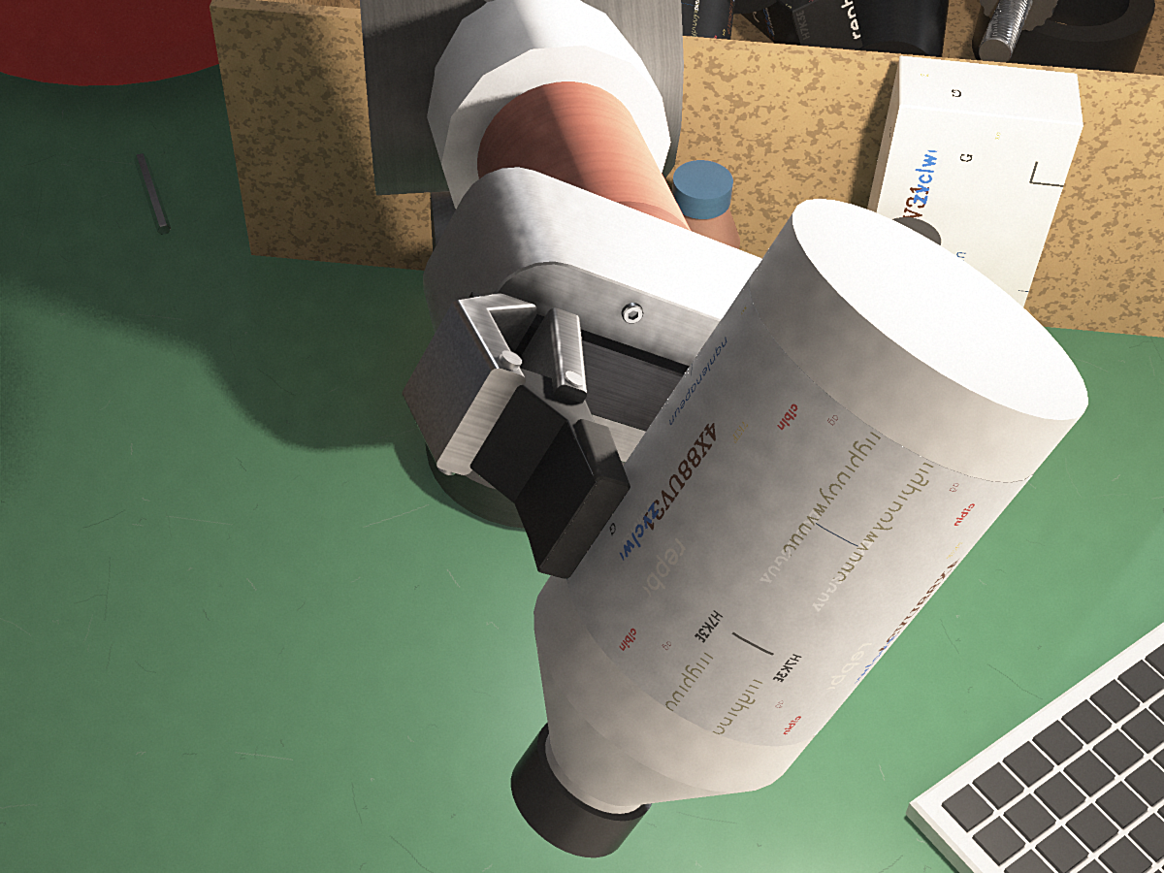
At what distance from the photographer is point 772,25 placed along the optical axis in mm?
1003

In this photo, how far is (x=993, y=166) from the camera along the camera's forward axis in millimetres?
778

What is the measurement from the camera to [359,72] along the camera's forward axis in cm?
84.1

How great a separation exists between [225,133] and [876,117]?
422 mm

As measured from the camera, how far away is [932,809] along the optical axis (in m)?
0.71

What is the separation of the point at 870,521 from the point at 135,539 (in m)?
0.59

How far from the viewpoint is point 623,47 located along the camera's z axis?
0.47 m

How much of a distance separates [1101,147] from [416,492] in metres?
0.39

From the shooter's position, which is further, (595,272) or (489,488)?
(489,488)

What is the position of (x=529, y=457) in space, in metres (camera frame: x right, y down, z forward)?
(-0.011, 0.004, 0.333)

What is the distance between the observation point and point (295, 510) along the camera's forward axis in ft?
2.70

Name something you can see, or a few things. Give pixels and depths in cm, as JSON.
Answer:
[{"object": "bottle", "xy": [785, 520], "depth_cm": 29.1}]

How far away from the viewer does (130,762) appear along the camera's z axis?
28.62 inches

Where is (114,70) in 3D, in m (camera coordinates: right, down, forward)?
(-0.300, -0.235, 1.038)

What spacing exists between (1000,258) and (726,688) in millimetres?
562

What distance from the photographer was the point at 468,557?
31.81 inches

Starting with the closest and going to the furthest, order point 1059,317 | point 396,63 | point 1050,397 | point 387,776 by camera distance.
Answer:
point 1050,397, point 396,63, point 387,776, point 1059,317

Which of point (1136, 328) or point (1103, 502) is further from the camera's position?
point (1136, 328)
